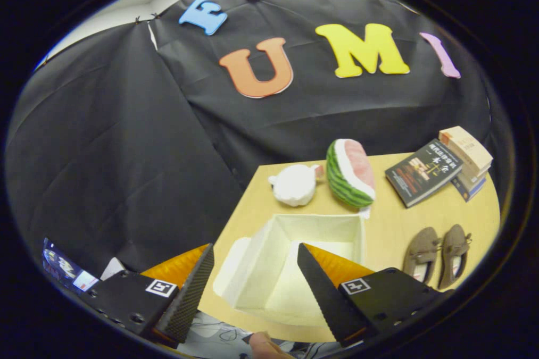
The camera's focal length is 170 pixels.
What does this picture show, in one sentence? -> A fisheye view past two gripper fingers shows a wooden table with an open white box, plush toys, books and a pair of shoes, in front of a black cloth hung with colorful letters.
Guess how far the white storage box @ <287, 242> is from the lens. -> 41.3 cm
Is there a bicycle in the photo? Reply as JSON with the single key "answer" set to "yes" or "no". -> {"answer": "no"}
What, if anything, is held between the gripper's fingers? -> The gripper is open and holding nothing.
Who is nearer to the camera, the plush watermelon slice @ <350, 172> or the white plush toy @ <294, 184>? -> the plush watermelon slice
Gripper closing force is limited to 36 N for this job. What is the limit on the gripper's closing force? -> 36 N
